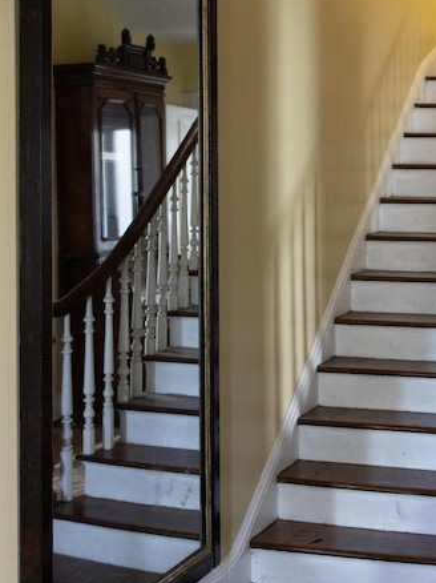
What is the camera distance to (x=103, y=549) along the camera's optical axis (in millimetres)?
3048

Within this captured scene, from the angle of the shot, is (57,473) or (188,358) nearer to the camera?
(57,473)

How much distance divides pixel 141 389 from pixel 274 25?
5.62 ft

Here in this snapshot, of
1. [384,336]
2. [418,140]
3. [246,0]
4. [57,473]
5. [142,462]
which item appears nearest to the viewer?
[57,473]

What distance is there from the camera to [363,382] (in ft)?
15.6

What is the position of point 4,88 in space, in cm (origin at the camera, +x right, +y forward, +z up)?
(-51, 259, 49)

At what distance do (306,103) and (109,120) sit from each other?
1.77 m

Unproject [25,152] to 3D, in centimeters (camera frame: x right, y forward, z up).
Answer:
(-47, 263, 34)

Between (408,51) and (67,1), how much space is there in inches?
155

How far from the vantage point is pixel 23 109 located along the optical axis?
2.62 metres

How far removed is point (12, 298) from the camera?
105 inches

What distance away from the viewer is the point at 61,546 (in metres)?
2.80

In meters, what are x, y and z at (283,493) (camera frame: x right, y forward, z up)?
(0.26, 4.34, -0.79)

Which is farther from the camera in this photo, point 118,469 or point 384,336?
point 384,336

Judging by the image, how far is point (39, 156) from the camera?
2.62 metres

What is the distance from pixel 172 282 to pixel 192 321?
182 mm

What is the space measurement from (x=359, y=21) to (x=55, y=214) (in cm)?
308

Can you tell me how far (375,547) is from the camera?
3991 millimetres

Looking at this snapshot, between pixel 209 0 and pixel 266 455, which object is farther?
pixel 266 455

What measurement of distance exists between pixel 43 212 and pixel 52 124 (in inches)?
8.8

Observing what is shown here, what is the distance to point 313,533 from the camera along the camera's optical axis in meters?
4.17

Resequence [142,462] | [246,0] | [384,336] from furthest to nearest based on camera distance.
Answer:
1. [384,336]
2. [246,0]
3. [142,462]

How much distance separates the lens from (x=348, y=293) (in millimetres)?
5304
